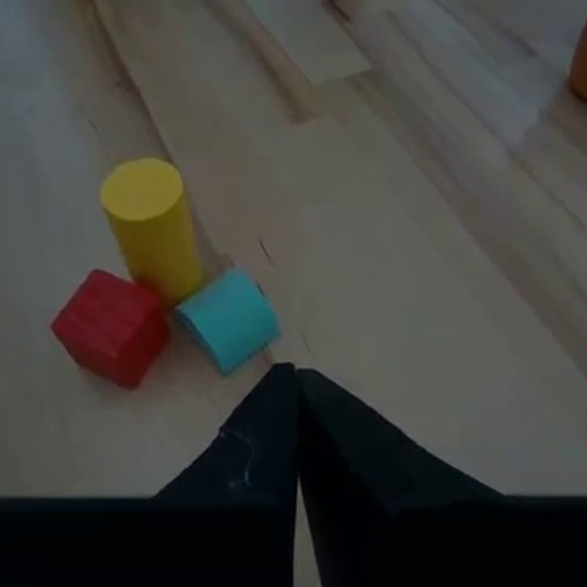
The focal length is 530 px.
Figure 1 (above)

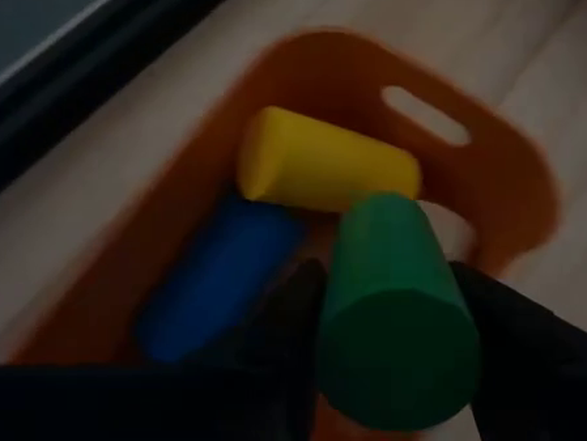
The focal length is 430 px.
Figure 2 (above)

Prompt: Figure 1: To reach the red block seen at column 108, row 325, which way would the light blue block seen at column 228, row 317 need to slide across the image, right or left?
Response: left

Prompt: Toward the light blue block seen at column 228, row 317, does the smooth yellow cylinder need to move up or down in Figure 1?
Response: down

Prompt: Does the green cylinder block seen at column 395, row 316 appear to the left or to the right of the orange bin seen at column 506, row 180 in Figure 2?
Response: left

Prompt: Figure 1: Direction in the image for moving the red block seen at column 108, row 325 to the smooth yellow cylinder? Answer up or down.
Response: up

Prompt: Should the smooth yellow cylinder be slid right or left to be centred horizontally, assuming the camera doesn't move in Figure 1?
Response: right

